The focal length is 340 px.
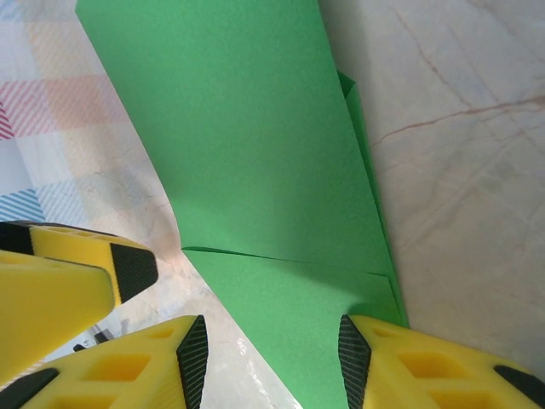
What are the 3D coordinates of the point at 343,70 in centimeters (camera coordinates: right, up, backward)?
(1.6, 2.9, -7.1)

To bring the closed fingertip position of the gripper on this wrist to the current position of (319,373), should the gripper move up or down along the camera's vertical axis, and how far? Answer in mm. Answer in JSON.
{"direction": "down", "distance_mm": 21}

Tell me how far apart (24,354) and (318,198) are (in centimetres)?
8.8

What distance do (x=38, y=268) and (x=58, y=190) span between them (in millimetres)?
325

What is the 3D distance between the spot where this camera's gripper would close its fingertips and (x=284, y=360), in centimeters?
3.9

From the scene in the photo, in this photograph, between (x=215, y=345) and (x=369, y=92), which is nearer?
(x=369, y=92)

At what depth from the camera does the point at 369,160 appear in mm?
73

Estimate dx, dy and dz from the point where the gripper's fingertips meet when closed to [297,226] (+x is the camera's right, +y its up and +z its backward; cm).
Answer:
(0.7, 2.9, -0.1)

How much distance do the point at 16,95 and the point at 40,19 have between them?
0.210m

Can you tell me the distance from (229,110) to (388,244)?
5.8cm

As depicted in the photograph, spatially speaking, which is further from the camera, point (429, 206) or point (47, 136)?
point (47, 136)

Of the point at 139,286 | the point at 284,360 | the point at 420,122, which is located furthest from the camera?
the point at 139,286

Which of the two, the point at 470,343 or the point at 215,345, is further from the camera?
the point at 215,345

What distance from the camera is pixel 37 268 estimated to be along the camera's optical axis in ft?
0.311

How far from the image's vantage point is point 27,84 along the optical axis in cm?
31.5

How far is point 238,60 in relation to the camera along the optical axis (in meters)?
0.089

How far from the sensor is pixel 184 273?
0.173 meters

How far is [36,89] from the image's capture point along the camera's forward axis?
292 millimetres

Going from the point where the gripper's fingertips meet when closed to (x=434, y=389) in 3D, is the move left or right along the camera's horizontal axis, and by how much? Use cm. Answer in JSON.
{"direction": "right", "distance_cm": 2.7}

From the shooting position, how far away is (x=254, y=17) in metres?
0.080

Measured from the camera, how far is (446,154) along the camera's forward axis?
0.200 ft

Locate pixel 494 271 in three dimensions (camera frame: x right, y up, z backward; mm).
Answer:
(42, -12, -61)

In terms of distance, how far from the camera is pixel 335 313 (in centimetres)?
9.5

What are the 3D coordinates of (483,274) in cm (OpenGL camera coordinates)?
(4.1, -1.3, -6.3)

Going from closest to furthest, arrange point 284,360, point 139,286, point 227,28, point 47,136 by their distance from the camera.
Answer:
point 227,28 < point 284,360 < point 139,286 < point 47,136

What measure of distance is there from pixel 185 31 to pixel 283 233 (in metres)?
0.068

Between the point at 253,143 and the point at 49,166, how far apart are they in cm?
35.9
